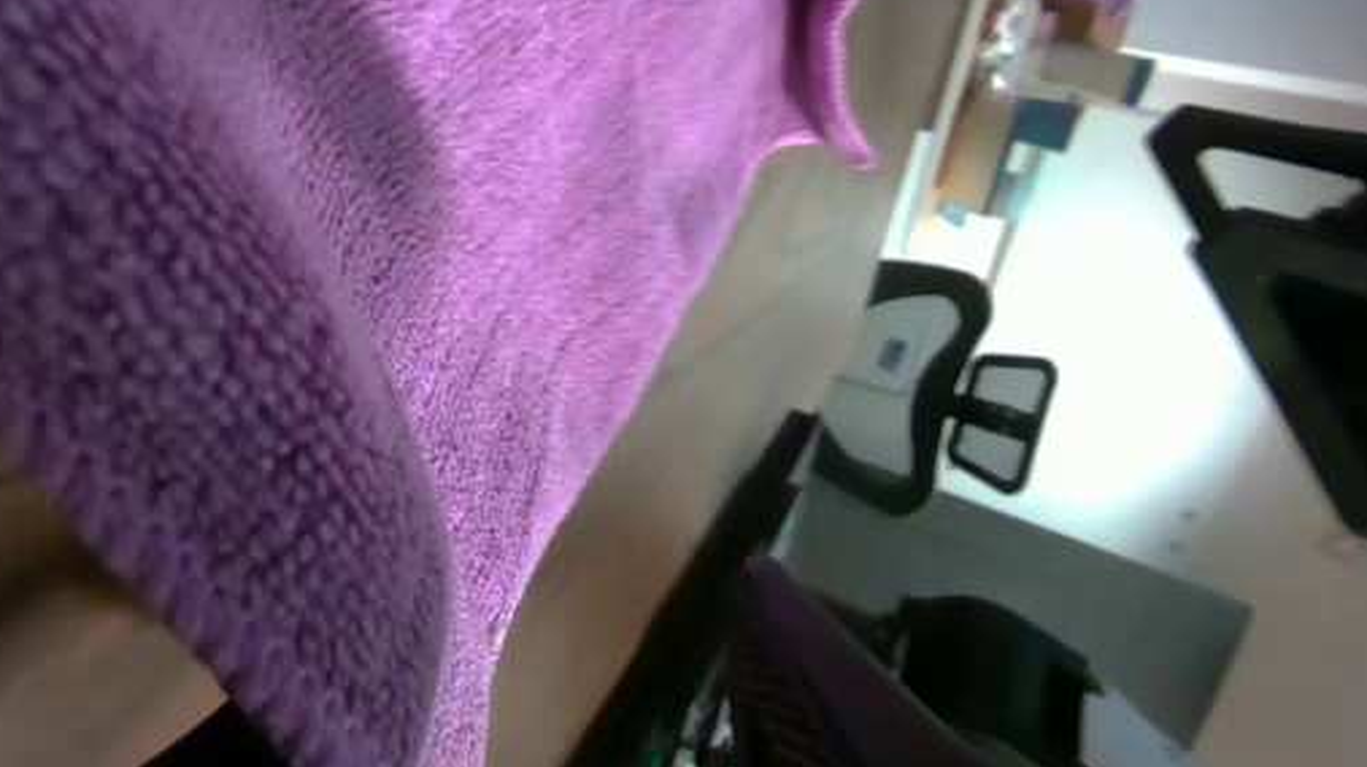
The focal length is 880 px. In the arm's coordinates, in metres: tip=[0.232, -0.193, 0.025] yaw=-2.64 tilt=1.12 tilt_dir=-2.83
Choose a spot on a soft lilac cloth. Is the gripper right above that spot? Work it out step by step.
Soft lilac cloth: at (260, 101)
Where the gripper would land: (311, 485)
Offset right in the picture ≈ 0.002 m
Offset up in the picture ≈ 0.050 m
Picture right, in the arm's axes = (cos(yaw), sin(yaw)) = (cos(-2.64), sin(-2.64)) = (-0.877, -0.481)
Picture up, in the arm's axes = (-sin(yaw), cos(yaw)) = (0.481, -0.877)
Move = offset right * picture right + offset up * picture up = 0.002 * (-0.877, -0.481) + 0.050 * (0.481, -0.877) = (0.022, -0.045) m
New position = tip + move = (0.232, -0.193) + (0.022, -0.045) = (0.254, -0.238) m
Length of the move = sqrt(0.022^2 + (-0.045)^2) = 0.050 m
Lined up (within 0.02 m)? 0.050 >= 0.02, so no
